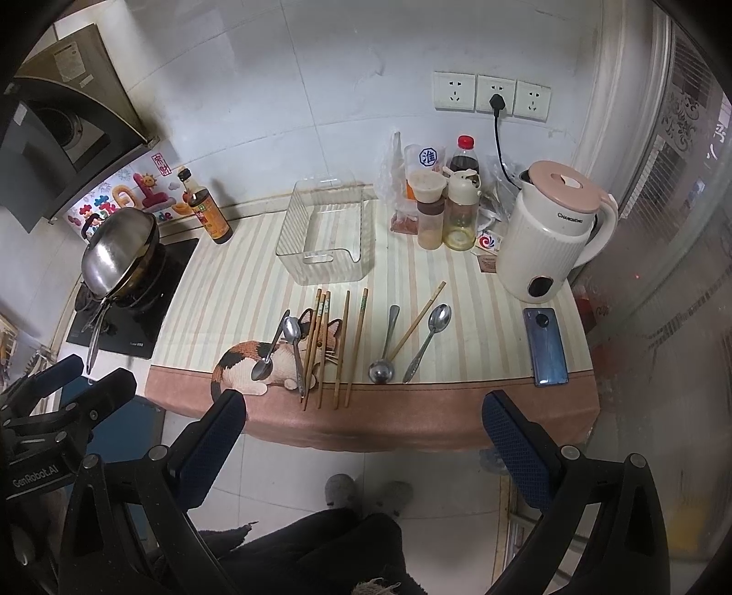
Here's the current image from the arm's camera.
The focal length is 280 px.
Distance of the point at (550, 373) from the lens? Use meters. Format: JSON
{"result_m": 0.409}
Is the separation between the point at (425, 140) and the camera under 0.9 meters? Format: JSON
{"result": true}
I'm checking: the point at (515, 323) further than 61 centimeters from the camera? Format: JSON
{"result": false}
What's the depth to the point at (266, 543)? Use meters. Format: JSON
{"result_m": 0.378}
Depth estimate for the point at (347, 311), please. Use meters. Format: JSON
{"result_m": 0.540}
